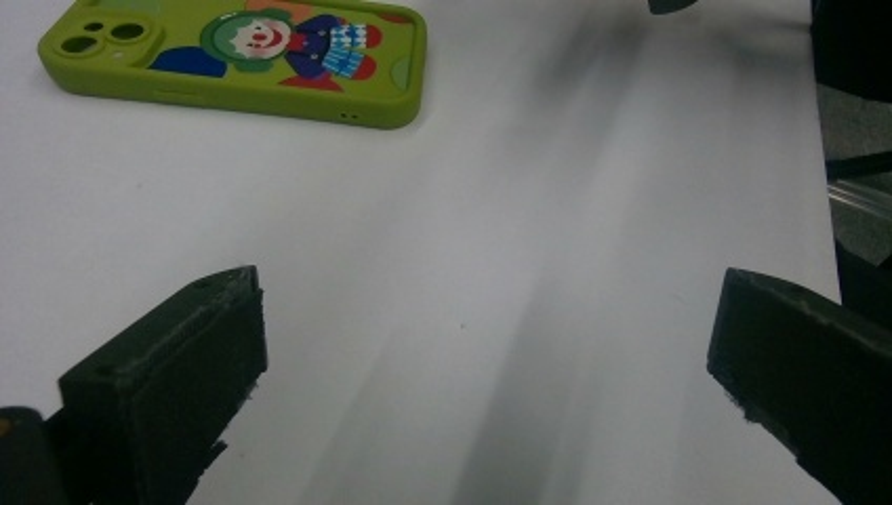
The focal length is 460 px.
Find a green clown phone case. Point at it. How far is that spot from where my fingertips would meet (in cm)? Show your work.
Where the fingertips would meet: pixel (487, 278), depth ≈ 11.2 cm
Green clown phone case: pixel (314, 57), depth ≈ 19.5 cm
Ahead = object depth - fingertip depth = 19.5 - 11.2 = 8.3 cm
Right of the fingertips ≈ -6.6 cm
Down from the fingertips ≈ -9.0 cm
Straight-line distance = √(ahead² + right² + down²) = √(8.3² + (-6.6)² + (-9.0)²) = 13.9 cm
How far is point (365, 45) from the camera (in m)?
0.204
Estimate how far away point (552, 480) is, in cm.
12.4
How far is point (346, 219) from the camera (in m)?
0.163
